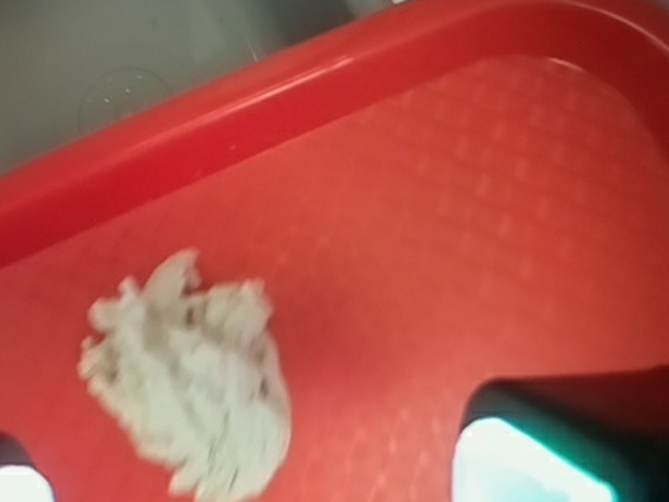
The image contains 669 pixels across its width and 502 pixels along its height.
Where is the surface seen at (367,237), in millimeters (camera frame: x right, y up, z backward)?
(8, 3, -128)

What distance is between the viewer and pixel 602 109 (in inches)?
5.46

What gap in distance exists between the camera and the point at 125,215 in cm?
12.2

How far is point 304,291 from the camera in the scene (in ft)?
0.407

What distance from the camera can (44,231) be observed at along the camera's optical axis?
11.4cm

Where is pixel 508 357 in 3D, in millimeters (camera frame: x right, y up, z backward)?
(40, -25, -127)

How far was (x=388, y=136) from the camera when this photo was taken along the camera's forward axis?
0.132 m

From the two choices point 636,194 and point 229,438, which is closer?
point 229,438

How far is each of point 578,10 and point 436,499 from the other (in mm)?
119

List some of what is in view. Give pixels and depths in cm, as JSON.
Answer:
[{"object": "tray", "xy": [536, 181], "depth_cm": 13.4}, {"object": "sink", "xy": [10, 39], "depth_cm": 17.2}, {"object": "paper", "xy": [192, 379], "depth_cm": 9.7}]

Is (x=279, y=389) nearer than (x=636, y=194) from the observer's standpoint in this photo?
Yes

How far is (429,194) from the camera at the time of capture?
0.131 metres

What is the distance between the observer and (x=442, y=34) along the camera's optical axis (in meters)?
0.127

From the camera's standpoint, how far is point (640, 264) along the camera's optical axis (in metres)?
0.134

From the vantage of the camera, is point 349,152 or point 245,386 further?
point 349,152

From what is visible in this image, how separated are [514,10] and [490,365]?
84 millimetres

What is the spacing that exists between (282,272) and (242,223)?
1.5 cm
